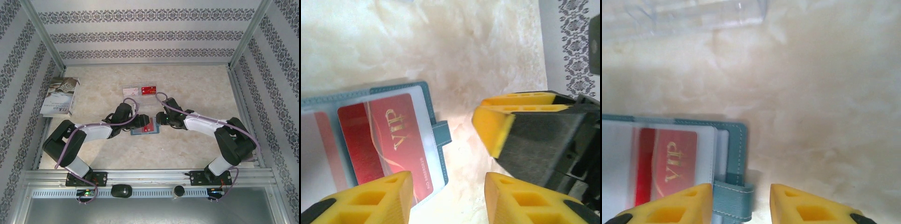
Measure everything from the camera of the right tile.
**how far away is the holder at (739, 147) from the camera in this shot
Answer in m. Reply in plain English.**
From where the picture was taken, the holder at (739, 147) is about 0.135 metres away.

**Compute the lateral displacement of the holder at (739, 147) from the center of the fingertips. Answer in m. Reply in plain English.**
Measured left/right from the fingertips, the holder at (739, 147) sits 0.001 metres to the left.

